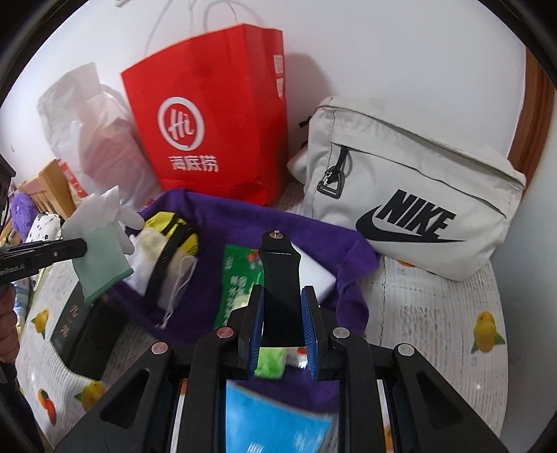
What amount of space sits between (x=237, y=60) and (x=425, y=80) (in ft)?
0.956

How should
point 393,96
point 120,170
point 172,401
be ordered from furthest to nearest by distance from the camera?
point 120,170 > point 393,96 > point 172,401

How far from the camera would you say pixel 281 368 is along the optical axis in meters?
0.164

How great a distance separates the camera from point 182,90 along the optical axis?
0.657ft

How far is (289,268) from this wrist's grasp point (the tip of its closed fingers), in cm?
1.7

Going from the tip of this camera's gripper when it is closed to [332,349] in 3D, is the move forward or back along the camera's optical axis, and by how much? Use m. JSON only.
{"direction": "back", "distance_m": 0.057}

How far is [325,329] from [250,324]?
3.1 cm

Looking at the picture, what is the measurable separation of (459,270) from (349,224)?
0.572 ft

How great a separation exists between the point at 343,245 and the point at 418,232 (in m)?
0.095

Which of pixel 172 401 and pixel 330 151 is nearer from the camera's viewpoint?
pixel 172 401

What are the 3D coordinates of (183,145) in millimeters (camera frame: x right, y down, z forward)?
(-143, -133, 266)

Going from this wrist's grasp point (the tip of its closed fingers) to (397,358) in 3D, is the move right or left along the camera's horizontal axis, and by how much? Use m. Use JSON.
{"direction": "right", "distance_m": 0.039}

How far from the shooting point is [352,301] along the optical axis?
196mm

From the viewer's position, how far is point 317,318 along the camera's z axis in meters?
0.087

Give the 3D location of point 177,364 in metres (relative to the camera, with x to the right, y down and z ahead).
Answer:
(-0.038, 0.046, 0.061)

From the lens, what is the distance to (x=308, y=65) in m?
0.256

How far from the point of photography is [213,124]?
0.759 ft

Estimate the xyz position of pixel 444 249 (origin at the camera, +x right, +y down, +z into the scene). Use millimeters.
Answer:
(200, 15, 210)

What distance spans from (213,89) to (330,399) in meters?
0.333

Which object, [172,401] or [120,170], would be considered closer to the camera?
[172,401]

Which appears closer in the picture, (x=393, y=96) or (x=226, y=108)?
(x=226, y=108)

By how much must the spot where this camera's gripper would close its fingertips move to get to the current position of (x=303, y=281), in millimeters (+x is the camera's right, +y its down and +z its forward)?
(20, 9, 86)

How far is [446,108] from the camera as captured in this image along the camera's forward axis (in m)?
0.236

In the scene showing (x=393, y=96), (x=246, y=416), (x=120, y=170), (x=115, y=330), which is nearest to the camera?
(x=246, y=416)

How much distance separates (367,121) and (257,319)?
0.762 ft

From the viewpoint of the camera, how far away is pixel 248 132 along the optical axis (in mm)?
234

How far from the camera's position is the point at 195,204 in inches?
12.79
